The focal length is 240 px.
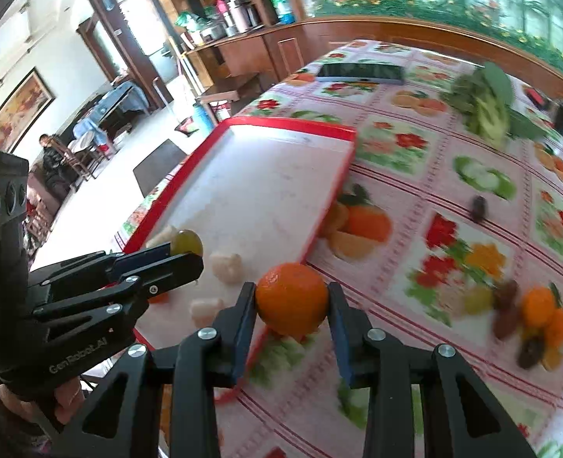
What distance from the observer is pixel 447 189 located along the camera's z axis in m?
0.199

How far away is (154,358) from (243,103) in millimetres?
1192

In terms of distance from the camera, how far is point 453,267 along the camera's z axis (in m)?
0.162

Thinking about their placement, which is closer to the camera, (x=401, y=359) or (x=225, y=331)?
(x=401, y=359)

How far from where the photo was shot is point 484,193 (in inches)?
7.08

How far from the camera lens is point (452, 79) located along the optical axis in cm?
29.7

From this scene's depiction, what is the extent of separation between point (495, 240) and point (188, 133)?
231.4 centimetres

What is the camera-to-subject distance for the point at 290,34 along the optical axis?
104.2cm

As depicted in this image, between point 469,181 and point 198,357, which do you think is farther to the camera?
point 469,181

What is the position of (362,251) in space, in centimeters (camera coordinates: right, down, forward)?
(6.9, 1.9, 19.7)

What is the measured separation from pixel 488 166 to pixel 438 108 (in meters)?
0.128

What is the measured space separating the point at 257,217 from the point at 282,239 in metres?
0.040

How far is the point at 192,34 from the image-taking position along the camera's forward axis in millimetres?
1260

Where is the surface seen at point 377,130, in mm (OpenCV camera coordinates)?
(123, -126, 271)

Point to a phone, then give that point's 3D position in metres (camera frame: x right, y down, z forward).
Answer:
[361, 73], at (0.141, -0.279, 0.346)

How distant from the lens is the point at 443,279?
0.160 metres

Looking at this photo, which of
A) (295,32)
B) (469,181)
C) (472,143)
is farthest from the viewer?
(295,32)

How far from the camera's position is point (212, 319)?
0.177 metres
